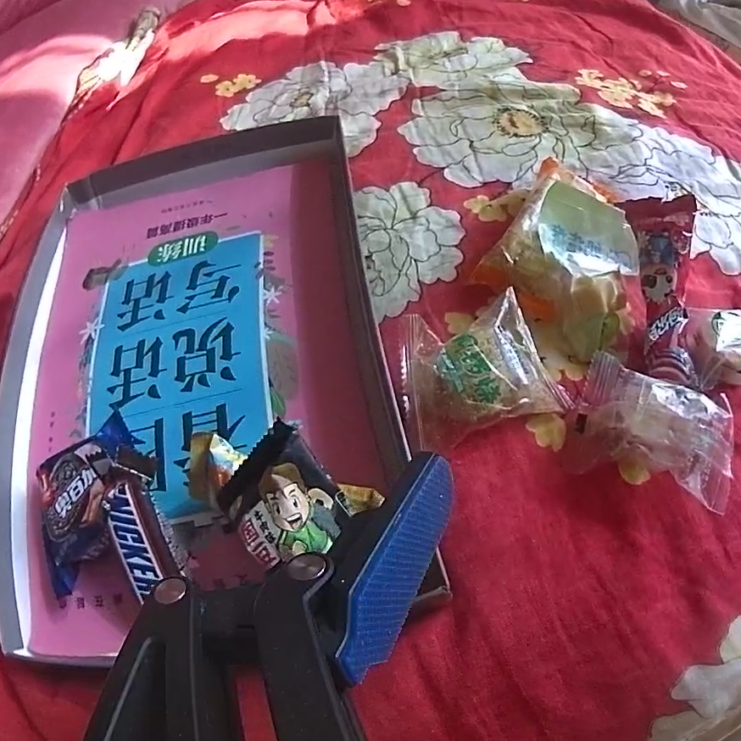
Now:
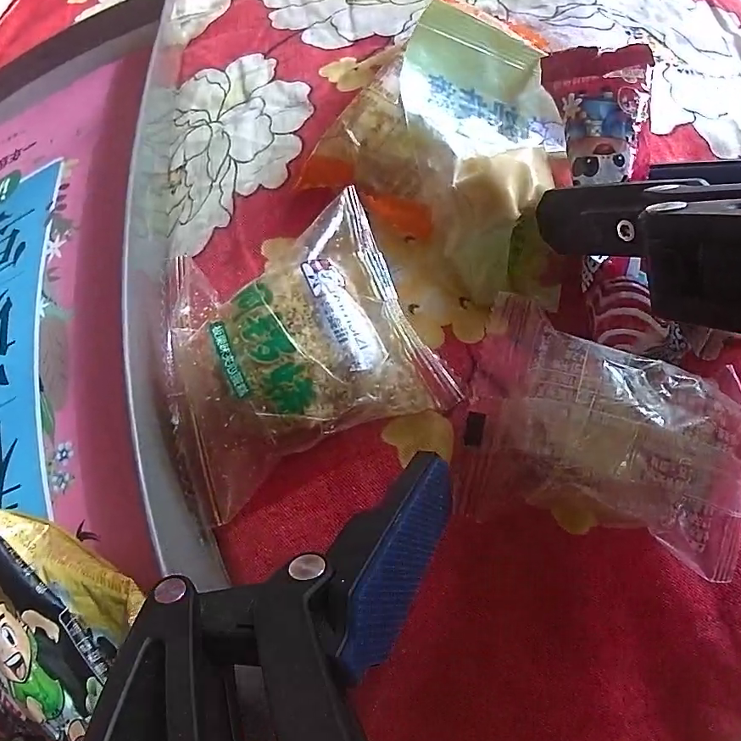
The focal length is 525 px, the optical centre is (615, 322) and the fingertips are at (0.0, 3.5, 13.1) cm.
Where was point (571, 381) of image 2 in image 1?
[635, 394]
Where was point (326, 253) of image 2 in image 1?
[502, 323]
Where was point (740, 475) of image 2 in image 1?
[728, 451]
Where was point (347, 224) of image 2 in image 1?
[510, 308]
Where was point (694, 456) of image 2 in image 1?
[700, 434]
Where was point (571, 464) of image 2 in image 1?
[634, 434]
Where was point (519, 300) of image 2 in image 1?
[604, 358]
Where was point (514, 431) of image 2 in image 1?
[605, 420]
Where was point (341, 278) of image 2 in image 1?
[511, 337]
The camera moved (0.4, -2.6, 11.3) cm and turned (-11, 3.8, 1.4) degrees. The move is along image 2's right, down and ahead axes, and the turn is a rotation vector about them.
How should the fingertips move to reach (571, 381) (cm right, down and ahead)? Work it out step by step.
In image 1: (635, 394)
Lens distortion: small
Corrected for the turn = (635, 394) rotated by (11, -3.8, -1.4) degrees = (601, 293)
Shift in y = 293 - 381 = -88 px
Pixels from centre = 293 - 322 = -29 px
Depth = (focal length * move down - pixels from centre * move ahead) / shift = (525 * (-2.6) - (-29) * 11.3) / (-88) = (-1365 - (-327.7)) / (-88) = -1037.3 / (-88) = 11.8 cm
Right of the camera = (x - centre x) * depth / focal length = (571 - 615) * 11.8 / 525 = -1.0 cm
Down from the camera = (y - centre y) * depth / focal length = (381 - 322) * 11.8 / 525 = 1.3 cm
Offset = (right, down, depth) - fingertips = (-1.0, 1.3, 11.8) - (0.0, 3.5, 13.1) = (-1.0, -2.2, -1.3) cm
Between the fingers? no
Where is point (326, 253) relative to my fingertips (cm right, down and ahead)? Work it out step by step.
In image 1: (502, 323)
Lens distortion: too large to triangulate
Depth ~ 11.5 cm
Right of the camera ~ -7.1 cm
Down from the camera ~ -1.7 cm
Offset = (right, down, depth) - fingertips = (-7.1, -1.7, 11.5) - (0.0, 3.5, 13.1) = (-7.1, -5.2, -1.6) cm
Between the fingers? no
